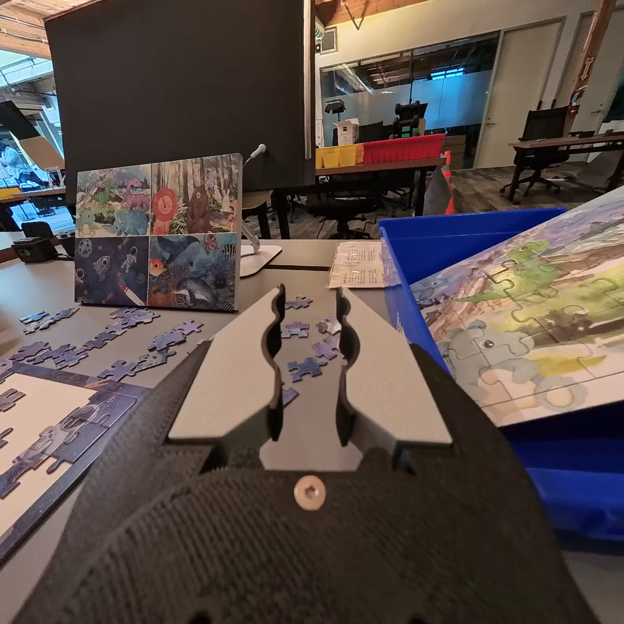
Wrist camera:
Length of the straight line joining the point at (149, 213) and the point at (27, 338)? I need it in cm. 24.7 cm
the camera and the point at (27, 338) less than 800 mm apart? yes
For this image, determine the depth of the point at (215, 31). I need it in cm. 36.7 cm
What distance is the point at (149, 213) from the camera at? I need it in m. 0.407 m
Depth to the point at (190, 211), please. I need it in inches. 15.3 in
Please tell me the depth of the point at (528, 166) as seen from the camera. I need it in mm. 3419 mm
